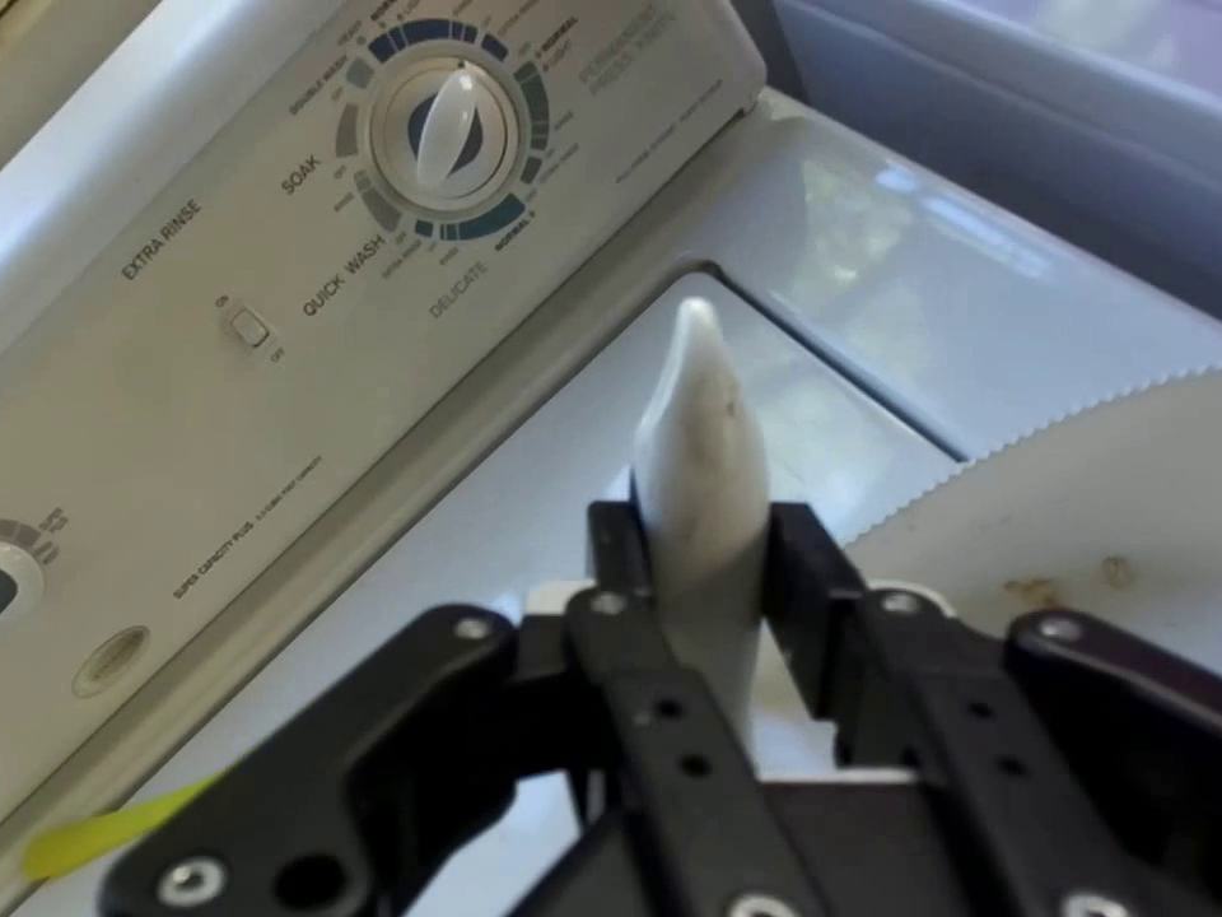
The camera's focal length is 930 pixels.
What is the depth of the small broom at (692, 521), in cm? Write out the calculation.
Real span: about 2.1 cm
Opposite edges: (643, 523), (768, 518)
Span in pixels = sqrt((768 - 643)^2 + (523 - 518)^2) = 125 px
Distance from the camera = focal length * real span / span in pixels = 930 * 2.1 / 125 = 15.6 cm
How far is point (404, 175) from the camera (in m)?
0.40
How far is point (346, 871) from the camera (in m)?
0.08
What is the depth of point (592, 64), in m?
0.41
